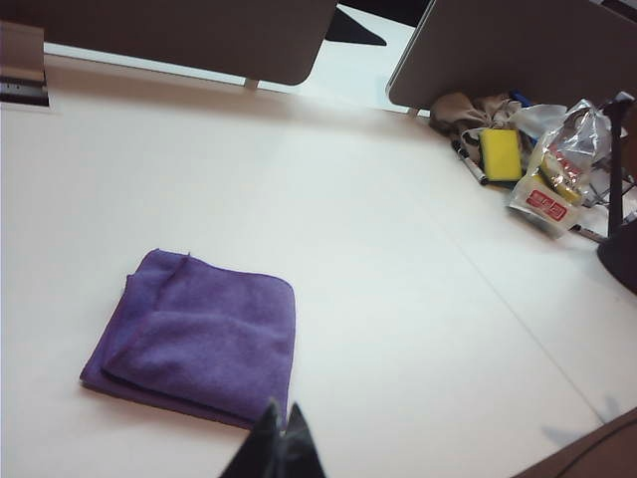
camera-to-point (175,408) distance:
34.0 centimetres
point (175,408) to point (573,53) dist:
110.9 centimetres
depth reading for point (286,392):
36.7 centimetres
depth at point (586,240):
89.3 centimetres
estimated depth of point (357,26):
138.7 centimetres
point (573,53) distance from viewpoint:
102.9 centimetres
